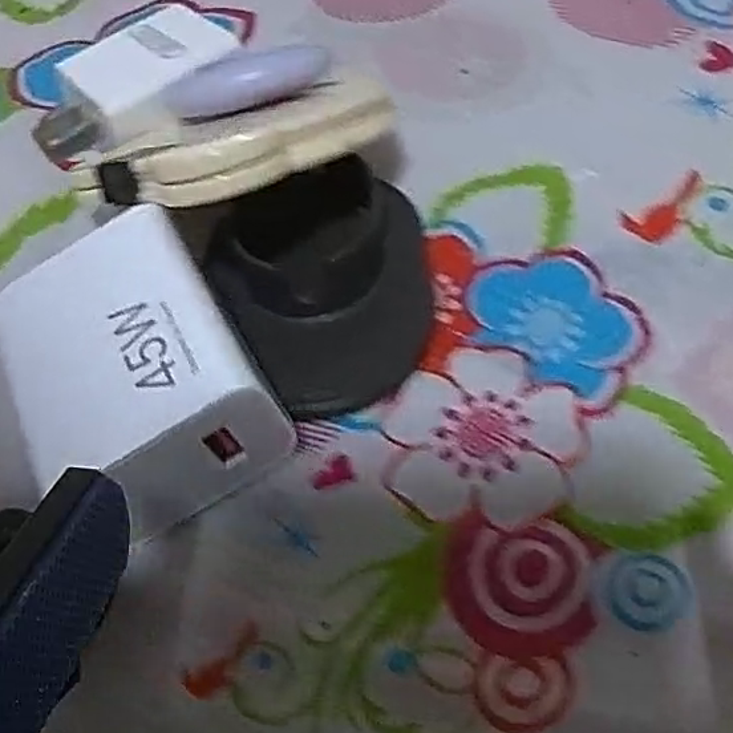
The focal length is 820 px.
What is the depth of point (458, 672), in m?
0.127
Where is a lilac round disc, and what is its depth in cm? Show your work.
Location: (252, 77)
Opposite edges: (165, 104), (330, 54)
Apparent size = √((330 - 165)² + (104 - 54)²) = 172 px
Physical size ≈ 4.3 cm
Depth = focal length · physical size / apparent size = 820 · 4.3 / 172 = 20.5 cm
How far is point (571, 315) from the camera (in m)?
0.180
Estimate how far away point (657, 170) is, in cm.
21.2
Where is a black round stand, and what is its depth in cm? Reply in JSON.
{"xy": [319, 275], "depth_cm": 16.8}
